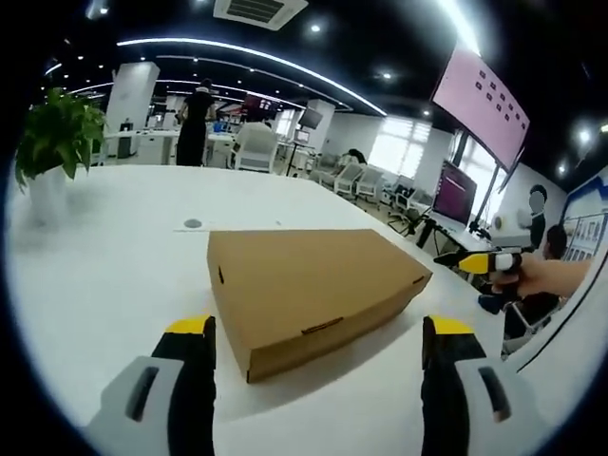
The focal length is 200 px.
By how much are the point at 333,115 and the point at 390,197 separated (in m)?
3.984

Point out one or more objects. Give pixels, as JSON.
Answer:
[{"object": "potted plant", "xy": [57, 142]}, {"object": "white table", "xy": [114, 256]}]

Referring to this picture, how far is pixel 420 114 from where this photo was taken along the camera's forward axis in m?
3.946

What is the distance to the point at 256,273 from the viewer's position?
17.8cm

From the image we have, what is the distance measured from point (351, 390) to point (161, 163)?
316.4cm

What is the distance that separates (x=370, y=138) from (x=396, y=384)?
6040mm

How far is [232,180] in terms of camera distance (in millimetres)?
743

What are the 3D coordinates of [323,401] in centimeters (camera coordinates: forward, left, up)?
(15.2, -0.8, -17.6)

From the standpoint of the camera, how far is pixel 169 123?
11.011ft

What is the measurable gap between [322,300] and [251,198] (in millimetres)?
520

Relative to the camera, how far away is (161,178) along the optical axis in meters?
0.549

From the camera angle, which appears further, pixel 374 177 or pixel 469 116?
pixel 374 177

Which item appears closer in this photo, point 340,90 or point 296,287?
point 296,287

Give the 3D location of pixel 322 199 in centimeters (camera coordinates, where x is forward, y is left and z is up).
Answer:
(84.2, -2.7, 13.1)

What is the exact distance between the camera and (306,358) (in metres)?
0.182

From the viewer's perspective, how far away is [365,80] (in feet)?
11.237

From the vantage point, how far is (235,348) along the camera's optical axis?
0.501 feet

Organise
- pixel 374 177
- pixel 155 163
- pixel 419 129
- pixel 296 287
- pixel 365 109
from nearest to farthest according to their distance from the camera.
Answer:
pixel 296 287, pixel 155 163, pixel 374 177, pixel 419 129, pixel 365 109
